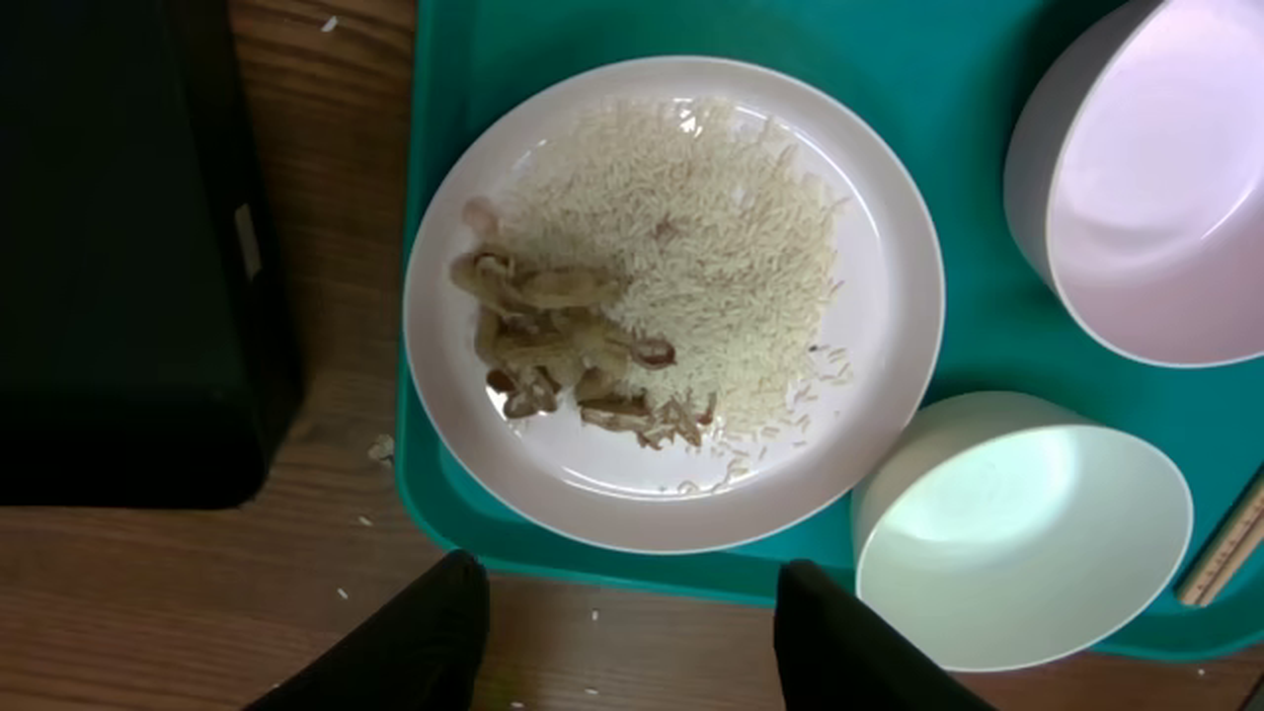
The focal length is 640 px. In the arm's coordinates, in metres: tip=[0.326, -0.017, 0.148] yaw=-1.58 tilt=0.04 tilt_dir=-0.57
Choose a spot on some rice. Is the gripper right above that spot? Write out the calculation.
Rice: at (664, 198)
Spot straight below the gripper: (623, 299)
Offset right in the image ≈ 0.013 m
Offset up in the image ≈ 0.032 m
Image right, in the arm's axes = (cos(yaw), sin(yaw)) = (cos(-1.58), sin(-1.58)) = (-0.009, -1.000)
Image up, in the arm's axes = (-sin(yaw), cos(yaw)) = (1.000, -0.009)
Move = offset right × image right + offset up × image up = 0.013 × (-0.009, -1.000) + 0.032 × (1.000, -0.009) = (0.032, -0.013) m
Goal = tip + move = (0.326, -0.017) + (0.032, -0.013) = (0.358, -0.030) m
Length of the move = √(0.032² + (-0.013)²) = 0.035 m
Lined up (within 0.02 m)? 0.035 ≥ 0.02, so no
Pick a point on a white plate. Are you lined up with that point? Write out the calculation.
White plate: at (617, 494)
Spot straight below the gripper: (623, 299)
Offset right in the image ≈ -0.003 m
Offset up in the image ≈ -0.091 m
Image right, in the arm's axes = (cos(yaw), sin(yaw)) = (cos(-1.58), sin(-1.58)) = (-0.009, -1.000)
Image up, in the arm's axes = (-sin(yaw), cos(yaw)) = (1.000, -0.009)
Move = offset right × image right + offset up × image up = -0.003 × (-0.009, -1.000) + (-0.091) × (1.000, -0.009) = (-0.091, 0.004) m
Goal = tip + move = (0.326, -0.017) + (-0.091, 0.004) = (0.235, -0.013) m
Length of the move = √((-0.091)² + 0.004²) = 0.091 m
Lined up (within 0.02 m)? 0.091 ≥ 0.02, so no
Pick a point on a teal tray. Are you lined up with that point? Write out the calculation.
Teal tray: at (933, 62)
Spot straight below the gripper: (623, 299)
Offset right in the image ≈ 0.099 m
Offset up in the image ≈ 0.074 m
Image right, in the arm's axes = (cos(yaw), sin(yaw)) = (cos(-1.58), sin(-1.58)) = (-0.009, -1.000)
Image up, in the arm's axes = (-sin(yaw), cos(yaw)) = (1.000, -0.009)
Move = offset right × image right + offset up × image up = 0.099 × (-0.009, -1.000) + 0.074 × (1.000, -0.009) = (0.073, -0.100) m
Goal = tip + move = (0.326, -0.017) + (0.073, -0.100) = (0.399, -0.117) m
Length of the move = √(0.073² + (-0.100)²) = 0.124 m
Lined up (within 0.02 m)? 0.124 ≥ 0.02, so no
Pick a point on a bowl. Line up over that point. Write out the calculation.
Bowl: at (1024, 510)
Spot straight below the gripper: (623, 299)
Offset right in the image ≈ 0.174 m
Offset up in the image ≈ -0.102 m
Image right, in the arm's axes = (cos(yaw), sin(yaw)) = (cos(-1.58), sin(-1.58)) = (-0.009, -1.000)
Image up, in the arm's axes = (-sin(yaw), cos(yaw)) = (1.000, -0.009)
Move = offset right × image right + offset up × image up = 0.174 × (-0.009, -1.000) + (-0.102) × (1.000, -0.009) = (-0.104, -0.173) m
Goal = tip + move = (0.326, -0.017) + (-0.104, -0.173) = (0.222, -0.190) m
Length of the move = √((-0.104)² + (-0.173)²) = 0.202 m
Lined up before moving (within 0.02 m)? 0.202 ≥ 0.02, so no
